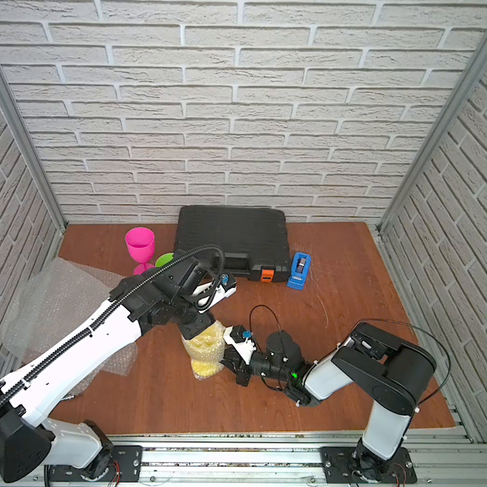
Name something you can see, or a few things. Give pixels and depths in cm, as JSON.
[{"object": "blue tape dispenser", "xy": [300, 264], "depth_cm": 105.6}]
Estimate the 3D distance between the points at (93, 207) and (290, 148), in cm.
70.3
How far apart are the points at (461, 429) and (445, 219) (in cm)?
54.5
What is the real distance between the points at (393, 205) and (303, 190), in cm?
32.1
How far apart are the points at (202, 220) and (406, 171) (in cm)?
67.9
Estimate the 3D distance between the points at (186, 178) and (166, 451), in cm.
79.1
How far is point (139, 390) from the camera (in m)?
0.861
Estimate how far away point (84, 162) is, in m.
1.073
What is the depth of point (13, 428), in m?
0.382
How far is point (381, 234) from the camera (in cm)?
125.8
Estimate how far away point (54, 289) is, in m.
1.035
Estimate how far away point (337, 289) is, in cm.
106.2
